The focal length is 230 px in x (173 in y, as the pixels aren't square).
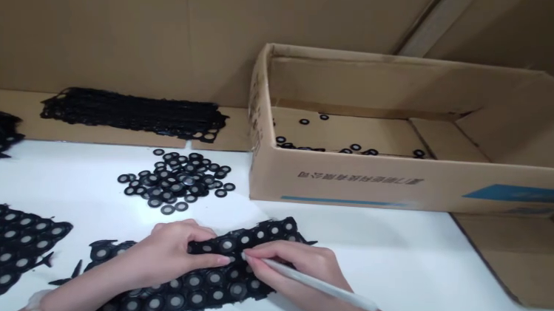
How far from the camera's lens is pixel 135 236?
0.824 feet

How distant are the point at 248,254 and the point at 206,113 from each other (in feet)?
1.230

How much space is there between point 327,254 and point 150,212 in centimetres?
23.2

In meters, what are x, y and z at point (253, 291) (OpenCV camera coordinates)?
(-0.026, 0.205, 0.237)

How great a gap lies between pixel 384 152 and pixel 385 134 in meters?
0.065

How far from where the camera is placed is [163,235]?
0.201 meters

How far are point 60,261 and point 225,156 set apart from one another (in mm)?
291

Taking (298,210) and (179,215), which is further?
(298,210)

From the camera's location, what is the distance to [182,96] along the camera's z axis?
48.9 centimetres

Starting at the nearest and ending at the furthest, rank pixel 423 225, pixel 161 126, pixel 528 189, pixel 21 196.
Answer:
pixel 21 196, pixel 528 189, pixel 423 225, pixel 161 126

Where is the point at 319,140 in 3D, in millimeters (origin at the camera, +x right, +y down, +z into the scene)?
(78, -35, 469)

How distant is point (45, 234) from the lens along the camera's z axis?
224 millimetres

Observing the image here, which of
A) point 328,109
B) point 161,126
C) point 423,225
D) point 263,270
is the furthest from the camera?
point 328,109

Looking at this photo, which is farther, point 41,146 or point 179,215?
point 41,146

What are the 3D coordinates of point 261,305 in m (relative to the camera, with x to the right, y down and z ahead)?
(-0.015, 0.220, 0.230)

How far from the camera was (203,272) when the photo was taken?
0.227 metres

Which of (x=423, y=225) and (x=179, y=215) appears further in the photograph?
(x=423, y=225)

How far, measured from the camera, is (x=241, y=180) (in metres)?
0.366

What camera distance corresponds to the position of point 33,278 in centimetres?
18.8

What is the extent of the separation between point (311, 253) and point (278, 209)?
0.132 m

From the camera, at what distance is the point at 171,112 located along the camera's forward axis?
449 mm

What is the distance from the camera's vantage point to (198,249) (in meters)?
0.232

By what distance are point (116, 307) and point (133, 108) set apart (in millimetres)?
421
